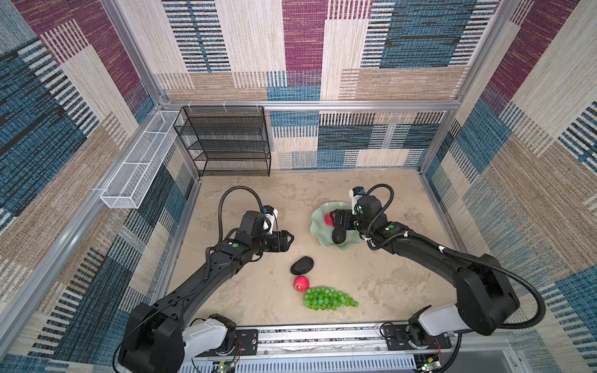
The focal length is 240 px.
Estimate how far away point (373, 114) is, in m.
1.037
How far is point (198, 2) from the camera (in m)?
0.707
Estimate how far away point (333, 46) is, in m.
0.812
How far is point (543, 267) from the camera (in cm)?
65.1
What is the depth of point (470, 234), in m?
0.939
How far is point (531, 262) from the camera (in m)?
0.687
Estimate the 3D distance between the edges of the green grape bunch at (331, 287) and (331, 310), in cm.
7.2
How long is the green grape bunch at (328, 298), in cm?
17.0
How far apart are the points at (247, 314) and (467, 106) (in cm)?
114.2
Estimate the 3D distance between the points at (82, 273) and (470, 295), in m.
0.901
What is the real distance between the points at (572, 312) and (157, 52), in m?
1.428
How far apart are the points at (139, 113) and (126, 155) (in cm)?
20.1
